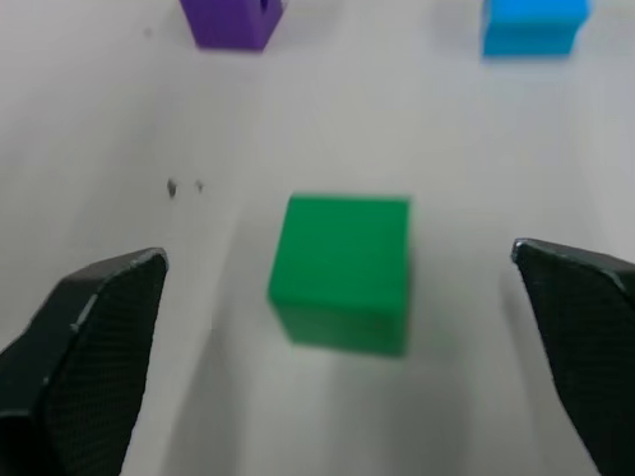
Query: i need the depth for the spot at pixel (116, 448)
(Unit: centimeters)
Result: 7.4 centimeters.
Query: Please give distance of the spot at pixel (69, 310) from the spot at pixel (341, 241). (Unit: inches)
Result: 2.6 inches.
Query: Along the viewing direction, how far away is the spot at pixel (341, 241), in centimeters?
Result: 11.8 centimeters.
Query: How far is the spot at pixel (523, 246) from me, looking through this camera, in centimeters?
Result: 10.4 centimeters.
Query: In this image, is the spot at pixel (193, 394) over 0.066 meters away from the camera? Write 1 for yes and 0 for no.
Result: 1
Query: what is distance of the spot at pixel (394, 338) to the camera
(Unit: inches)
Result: 4.7 inches.
